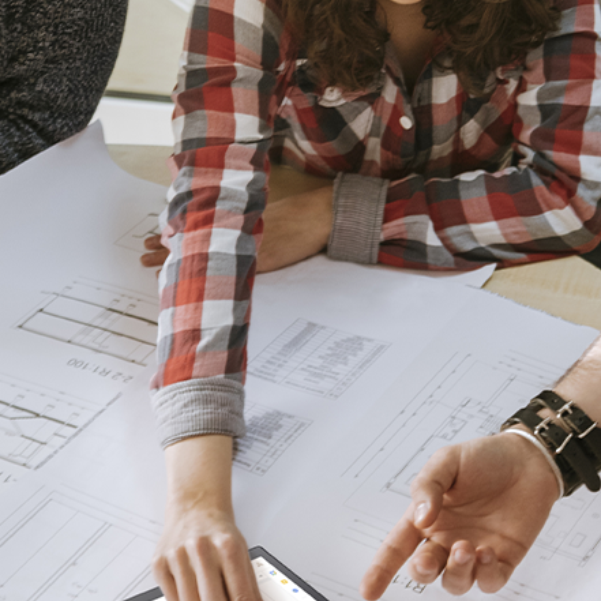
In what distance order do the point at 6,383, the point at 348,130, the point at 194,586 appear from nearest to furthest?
1. the point at 194,586
2. the point at 6,383
3. the point at 348,130

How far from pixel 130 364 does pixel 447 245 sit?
15.4 inches

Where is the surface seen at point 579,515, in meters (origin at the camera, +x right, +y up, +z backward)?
(0.25, -0.19, -1.19)

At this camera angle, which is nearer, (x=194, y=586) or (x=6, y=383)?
(x=194, y=586)

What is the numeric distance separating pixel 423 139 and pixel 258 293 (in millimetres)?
315

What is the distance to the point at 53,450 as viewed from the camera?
1.30m

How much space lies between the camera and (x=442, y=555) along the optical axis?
110 cm

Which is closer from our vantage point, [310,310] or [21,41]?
[310,310]

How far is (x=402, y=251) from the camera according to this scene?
5.18ft

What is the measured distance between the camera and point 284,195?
5.62ft

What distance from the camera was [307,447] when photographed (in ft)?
4.24

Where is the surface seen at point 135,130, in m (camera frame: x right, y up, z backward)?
(-0.42, 0.44, -3.64)

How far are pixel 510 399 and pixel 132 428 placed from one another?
0.36 meters

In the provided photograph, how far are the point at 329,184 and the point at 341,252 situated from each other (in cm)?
17

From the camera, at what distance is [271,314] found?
1511 mm

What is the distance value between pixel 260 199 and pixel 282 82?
0.21m

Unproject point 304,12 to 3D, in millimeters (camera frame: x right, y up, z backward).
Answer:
(6, 316, -1541)

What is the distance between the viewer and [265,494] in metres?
1.24

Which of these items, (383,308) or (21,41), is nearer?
(383,308)

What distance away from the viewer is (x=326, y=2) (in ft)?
5.04

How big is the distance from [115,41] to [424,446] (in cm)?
85

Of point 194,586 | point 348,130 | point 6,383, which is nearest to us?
point 194,586

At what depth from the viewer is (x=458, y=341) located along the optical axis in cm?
142
